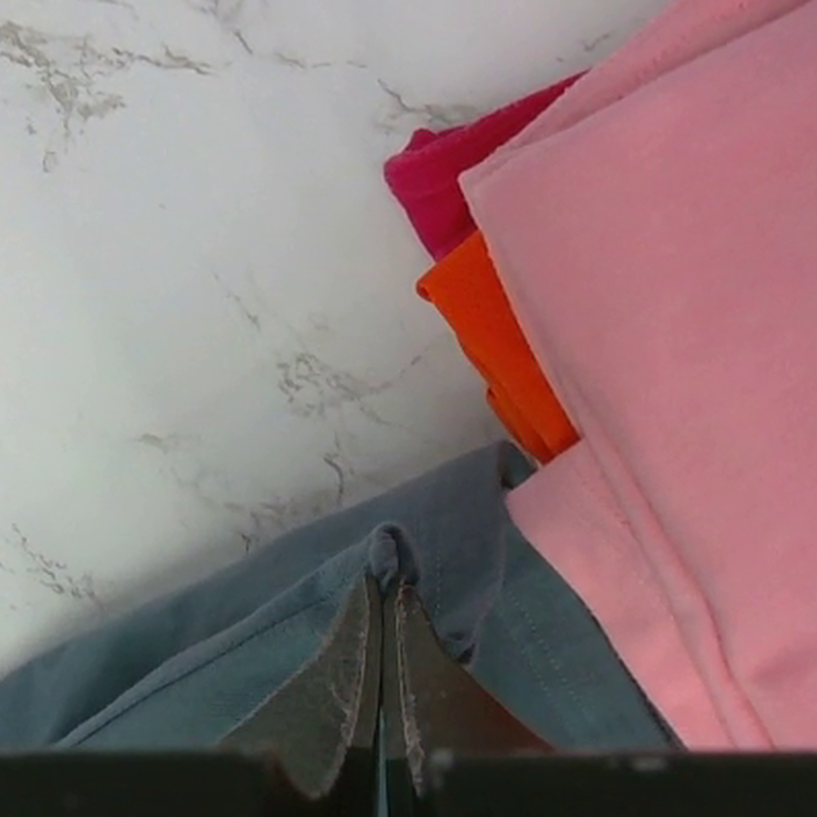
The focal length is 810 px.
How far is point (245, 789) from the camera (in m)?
0.034
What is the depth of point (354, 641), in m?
0.113
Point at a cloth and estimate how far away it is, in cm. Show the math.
Pixel: (460, 286)
Edges: (446, 257), (566, 446)
Size in the image = √((566 − 446)² + (446 − 257)²) = 224 px
Actual size ≈ 4.7 cm
Distance = focal length × actual size ÷ size in the image = 810 × 4.7 ÷ 224 = 17.0 cm
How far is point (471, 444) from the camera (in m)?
0.226
